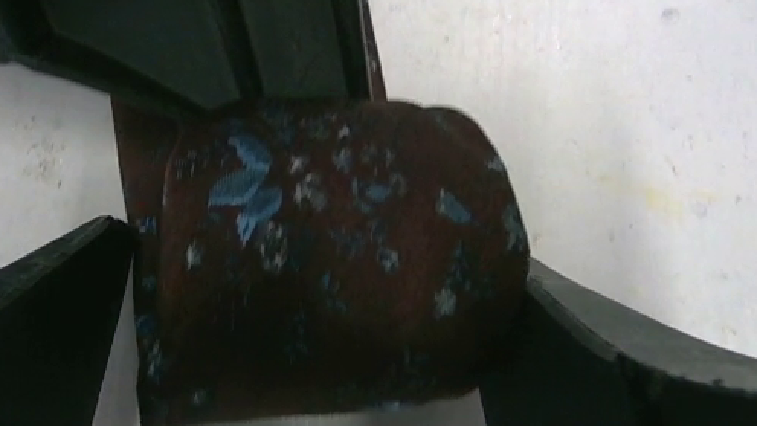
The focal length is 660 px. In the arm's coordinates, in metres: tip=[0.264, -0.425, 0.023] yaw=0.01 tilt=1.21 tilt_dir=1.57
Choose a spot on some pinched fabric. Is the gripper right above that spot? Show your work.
Pinched fabric: at (331, 271)
Spot straight below the gripper: (289, 235)
Offset right in the picture ~ 0.008 m
Offset up in the picture ~ -0.016 m
Picture right, in the arm's axes = (cos(yaw), sin(yaw)) = (cos(0.01), sin(0.01)) = (1.000, 0.010)
Picture up, in the arm's axes = (-sin(yaw), cos(yaw)) = (-0.010, 1.000)
Move = offset right * picture right + offset up * picture up = 0.008 * (1.000, 0.010) + (-0.016) * (-0.010, 1.000) = (0.008, -0.016) m
New position = tip + move = (0.264, -0.425) + (0.008, -0.016) = (0.272, -0.441) m
Length of the move = sqrt(0.008**2 + (-0.016)**2) = 0.018 m
Lined up (within 0.02 m)? 0.018 < 0.02, so yes
